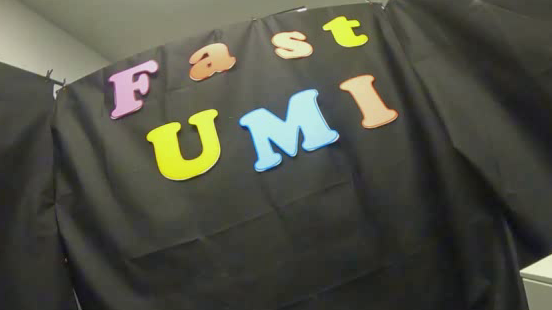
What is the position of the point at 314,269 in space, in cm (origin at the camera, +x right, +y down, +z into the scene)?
(12.8, 46.2, 108.7)

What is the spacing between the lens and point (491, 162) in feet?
3.23

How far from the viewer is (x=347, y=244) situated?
111.9cm

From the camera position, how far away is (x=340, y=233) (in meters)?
1.14

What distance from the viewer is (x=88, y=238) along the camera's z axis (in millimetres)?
1138

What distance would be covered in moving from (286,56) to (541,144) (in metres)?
1.17

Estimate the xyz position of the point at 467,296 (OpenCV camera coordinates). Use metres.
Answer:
(0.745, 0.622, 1.011)

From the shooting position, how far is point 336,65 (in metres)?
1.48

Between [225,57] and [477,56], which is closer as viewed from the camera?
[477,56]

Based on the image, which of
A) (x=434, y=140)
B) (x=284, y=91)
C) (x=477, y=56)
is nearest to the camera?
(x=477, y=56)

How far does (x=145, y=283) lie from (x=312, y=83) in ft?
3.79

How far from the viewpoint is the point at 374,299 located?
1.03 metres

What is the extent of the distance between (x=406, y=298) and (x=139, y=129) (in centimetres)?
137.1

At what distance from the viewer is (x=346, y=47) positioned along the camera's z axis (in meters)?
1.52

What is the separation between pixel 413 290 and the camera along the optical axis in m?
1.03

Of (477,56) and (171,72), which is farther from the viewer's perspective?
(171,72)

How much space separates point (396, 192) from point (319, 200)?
300 millimetres

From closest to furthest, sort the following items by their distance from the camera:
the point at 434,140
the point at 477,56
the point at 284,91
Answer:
the point at 477,56 < the point at 434,140 < the point at 284,91

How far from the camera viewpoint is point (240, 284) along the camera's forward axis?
107.7 cm

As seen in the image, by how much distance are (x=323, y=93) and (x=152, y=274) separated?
1080mm

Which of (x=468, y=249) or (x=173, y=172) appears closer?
(x=468, y=249)

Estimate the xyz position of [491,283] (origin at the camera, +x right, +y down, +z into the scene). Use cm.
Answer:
(81.9, 54.1, 96.3)

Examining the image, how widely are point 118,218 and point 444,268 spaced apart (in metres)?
1.31
